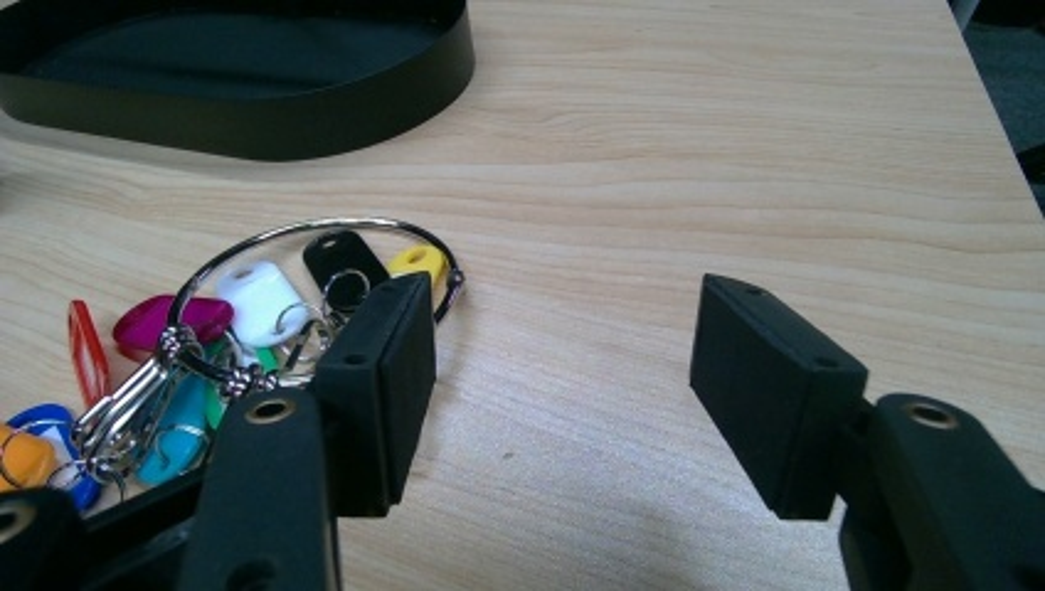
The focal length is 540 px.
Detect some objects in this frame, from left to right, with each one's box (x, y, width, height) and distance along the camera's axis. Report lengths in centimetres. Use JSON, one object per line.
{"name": "black tray", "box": [0, 0, 473, 160], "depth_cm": 29.1}
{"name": "colorful plastic key tag", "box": [7, 404, 94, 106], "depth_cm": 15.0}
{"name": "colorful plastic key tag", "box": [69, 300, 42, 109], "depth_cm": 16.0}
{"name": "colorful plastic key tag", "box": [113, 296, 121, 61], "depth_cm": 16.7}
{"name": "colorful plastic key tag", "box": [136, 374, 73, 111], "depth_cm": 13.7}
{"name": "colorful plastic key tag", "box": [205, 345, 74, 86], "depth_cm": 14.6}
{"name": "colorful plastic key tag", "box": [214, 261, 94, 86], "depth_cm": 16.8}
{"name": "colorful plastic key tag", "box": [303, 229, 86, 84], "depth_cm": 17.8}
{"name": "colorful plastic key tag", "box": [387, 244, 62, 44], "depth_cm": 18.5}

